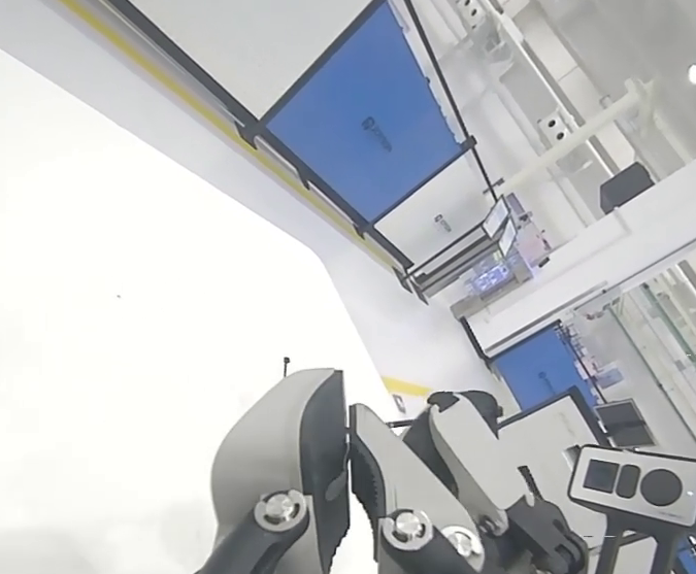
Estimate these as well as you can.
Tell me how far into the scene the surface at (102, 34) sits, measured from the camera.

Roughly 78.4 inches.

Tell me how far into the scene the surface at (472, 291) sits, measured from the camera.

Roughly 181.4 inches.

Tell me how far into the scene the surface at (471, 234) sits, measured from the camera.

Roughly 158.4 inches.

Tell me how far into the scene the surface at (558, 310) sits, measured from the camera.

Roughly 160.0 inches.

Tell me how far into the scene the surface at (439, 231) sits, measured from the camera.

Roughly 154.9 inches.

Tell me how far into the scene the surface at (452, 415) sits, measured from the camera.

Roughly 6.7 inches.

